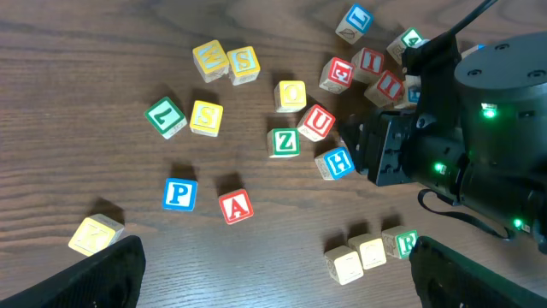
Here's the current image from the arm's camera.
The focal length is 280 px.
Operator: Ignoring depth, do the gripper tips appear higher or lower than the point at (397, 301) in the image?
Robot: higher
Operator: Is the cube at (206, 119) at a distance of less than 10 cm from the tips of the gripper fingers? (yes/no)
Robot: no
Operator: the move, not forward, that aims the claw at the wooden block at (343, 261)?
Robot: right: 7.6 cm, then down: 17.3 cm
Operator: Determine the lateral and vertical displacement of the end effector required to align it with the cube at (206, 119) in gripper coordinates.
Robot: left: 7.3 cm, then down: 2.3 cm
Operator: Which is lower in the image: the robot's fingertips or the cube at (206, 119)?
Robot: the robot's fingertips
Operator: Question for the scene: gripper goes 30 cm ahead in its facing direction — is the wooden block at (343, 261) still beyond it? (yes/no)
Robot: no
